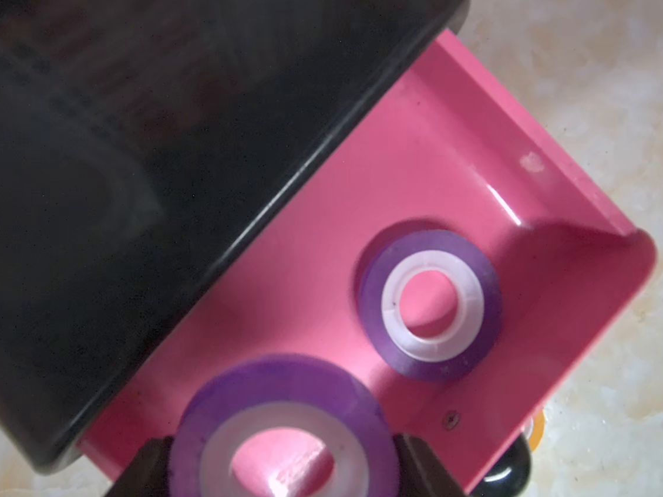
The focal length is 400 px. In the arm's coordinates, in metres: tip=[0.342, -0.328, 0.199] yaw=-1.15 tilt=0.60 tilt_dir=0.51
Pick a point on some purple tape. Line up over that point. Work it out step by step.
Purple tape: pixel (281, 378)
Spot straight below the gripper: (279, 458)
Offset right in the image ~ 0.002 m
Offset up in the image ~ 0.021 m
Image right, in the arm's axes = (cos(yaw), sin(yaw)) = (cos(-1.15), sin(-1.15)) = (0.408, -0.913)
Image up, in the arm's axes = (-sin(yaw), cos(yaw)) = (0.913, 0.408)
Move = offset right * image right + offset up * image up = 0.002 * (0.408, -0.913) + 0.021 * (0.913, 0.408) = (0.020, 0.007) m
Target = tip + move = (0.342, -0.328) + (0.020, 0.007) = (0.362, -0.321) m
Length of the move = sqrt(0.020**2 + 0.007**2) = 0.021 m
Lined up before the move (within 0.02 m)? 0.021 >= 0.02, so no
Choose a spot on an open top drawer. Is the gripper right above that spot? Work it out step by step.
Open top drawer: pixel (413, 161)
Spot straight below the gripper: (279, 458)
Offset right in the image ~ 0.050 m
Offset up in the image ~ 0.085 m
Image right, in the arm's axes = (cos(yaw), sin(yaw)) = (cos(-1.15), sin(-1.15)) = (0.408, -0.913)
Image up, in the arm's axes = (-sin(yaw), cos(yaw)) = (0.913, 0.408)
Move = offset right * image right + offset up * image up = 0.050 * (0.408, -0.913) + 0.085 * (0.913, 0.408) = (0.098, -0.011) m
Target = tip + move = (0.342, -0.328) + (0.098, -0.011) = (0.440, -0.339) m
Length of the move = sqrt(0.098**2 + (-0.011)**2) = 0.099 m
Lined up (within 0.02 m)? 0.099 >= 0.02, so no
